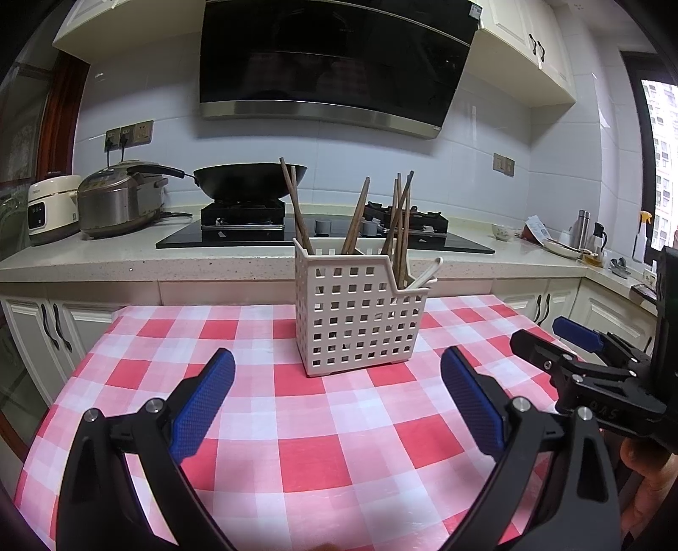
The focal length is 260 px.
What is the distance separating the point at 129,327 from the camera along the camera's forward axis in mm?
328

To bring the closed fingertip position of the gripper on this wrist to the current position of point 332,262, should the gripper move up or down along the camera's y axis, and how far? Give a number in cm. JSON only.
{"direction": "up", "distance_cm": 5.1}

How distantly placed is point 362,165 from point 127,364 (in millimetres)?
985

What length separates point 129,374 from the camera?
0.237 metres

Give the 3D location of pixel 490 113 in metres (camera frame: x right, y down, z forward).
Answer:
(0.781, -0.848, 0.969)

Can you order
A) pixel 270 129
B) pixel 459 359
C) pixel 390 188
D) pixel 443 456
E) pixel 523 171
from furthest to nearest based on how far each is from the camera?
pixel 523 171 → pixel 390 188 → pixel 270 129 → pixel 443 456 → pixel 459 359

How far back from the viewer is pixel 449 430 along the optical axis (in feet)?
0.714

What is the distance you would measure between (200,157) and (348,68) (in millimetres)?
621

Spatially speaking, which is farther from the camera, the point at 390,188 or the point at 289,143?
the point at 390,188

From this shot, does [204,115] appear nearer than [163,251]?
No

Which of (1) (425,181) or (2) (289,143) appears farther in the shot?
(1) (425,181)

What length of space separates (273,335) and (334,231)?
1.044ft

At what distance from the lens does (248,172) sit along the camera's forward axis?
517mm

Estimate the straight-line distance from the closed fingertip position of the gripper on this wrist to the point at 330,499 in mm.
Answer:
137

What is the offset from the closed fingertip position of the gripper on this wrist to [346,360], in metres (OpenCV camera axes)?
(0.010, 0.060, 0.167)

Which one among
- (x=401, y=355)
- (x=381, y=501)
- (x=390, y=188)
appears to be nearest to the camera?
(x=381, y=501)

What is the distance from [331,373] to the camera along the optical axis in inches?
11.90

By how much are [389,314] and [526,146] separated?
5.008ft

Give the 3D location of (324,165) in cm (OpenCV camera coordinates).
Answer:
(-5.1, -43.5, 93.6)

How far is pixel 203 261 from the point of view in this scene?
384 mm

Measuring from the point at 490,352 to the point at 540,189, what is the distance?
1300 millimetres

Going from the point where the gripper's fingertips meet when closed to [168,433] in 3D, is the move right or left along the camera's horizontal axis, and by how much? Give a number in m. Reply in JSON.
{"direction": "left", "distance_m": 0.048}

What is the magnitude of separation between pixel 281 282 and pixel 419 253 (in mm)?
274

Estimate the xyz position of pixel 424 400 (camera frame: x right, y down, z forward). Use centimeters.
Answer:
(9.8, 13.7, 26.1)

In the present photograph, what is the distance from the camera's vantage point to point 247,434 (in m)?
0.204

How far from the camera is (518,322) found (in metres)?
0.443

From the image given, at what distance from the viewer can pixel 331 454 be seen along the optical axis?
0.193 meters
